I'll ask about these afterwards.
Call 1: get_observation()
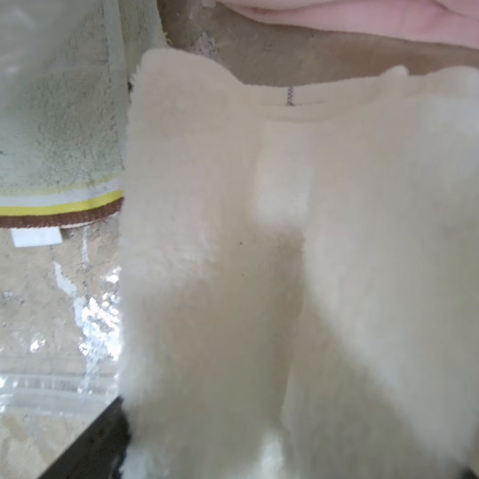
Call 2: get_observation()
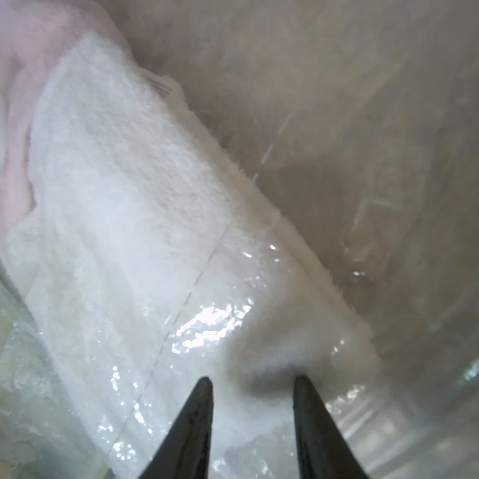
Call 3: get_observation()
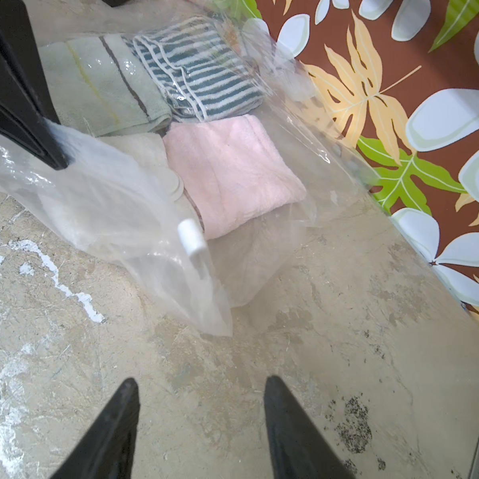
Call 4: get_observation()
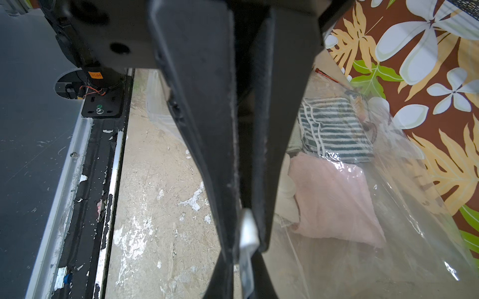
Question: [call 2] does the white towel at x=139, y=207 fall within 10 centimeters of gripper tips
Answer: yes

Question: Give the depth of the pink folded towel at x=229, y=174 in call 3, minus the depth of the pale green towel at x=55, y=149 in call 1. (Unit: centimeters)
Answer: 24.3 centimeters

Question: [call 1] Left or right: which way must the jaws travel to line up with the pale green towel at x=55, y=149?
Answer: left

